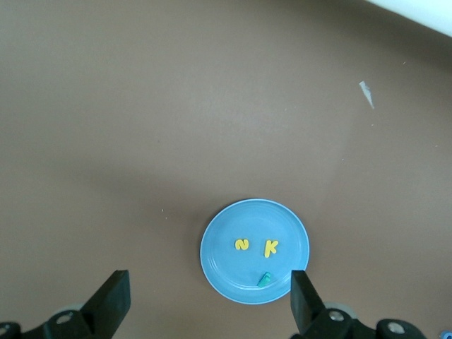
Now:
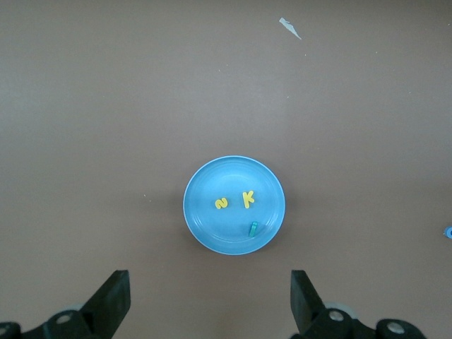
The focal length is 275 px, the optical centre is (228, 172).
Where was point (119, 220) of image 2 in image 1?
[124, 228]
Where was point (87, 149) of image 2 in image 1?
[116, 141]
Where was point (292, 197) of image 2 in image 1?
[312, 258]
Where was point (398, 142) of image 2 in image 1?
[427, 236]
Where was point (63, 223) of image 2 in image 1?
[59, 212]
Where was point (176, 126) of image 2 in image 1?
[222, 150]
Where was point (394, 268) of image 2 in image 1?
out of view
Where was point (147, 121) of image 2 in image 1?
[193, 135]
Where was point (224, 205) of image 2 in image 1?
[244, 248]
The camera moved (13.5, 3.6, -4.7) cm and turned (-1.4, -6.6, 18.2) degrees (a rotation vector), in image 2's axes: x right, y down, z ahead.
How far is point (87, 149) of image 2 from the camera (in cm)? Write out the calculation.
Same point in image 1: (116, 141)
Lens distortion: small
Without the rotation = (116, 141) rotated by (1.4, 6.6, -18.2) degrees = (146, 166)
Disparity in x = 146 - 87 = 59 px
Pixels from centre = 146 - 228 = -82 px
Depth = (focal length * move right - pixels from centre * move ahead) / disparity = (275 * 13.5 - (-82) * (-4.7)) / 59 = (3712.5 - 385.4) / 59 = 3327.1 / 59 = 56.4 cm
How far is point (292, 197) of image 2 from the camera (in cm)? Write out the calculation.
Same point in image 1: (312, 258)
Lens distortion: small
Without the rotation = (312, 258) rotated by (1.4, 6.6, -18.2) degrees = (370, 218)
Disparity in x = 370 - 292 = 78 px
Pixels from centre = 370 - 228 = 142 px
Depth = (focal length * move right - pixels from centre * move ahead) / disparity = (275 * 13.5 - 142 * (-4.7)) / 78 = (3712.5 - (-667.4)) / 78 = 4379.9 / 78 = 56.2 cm
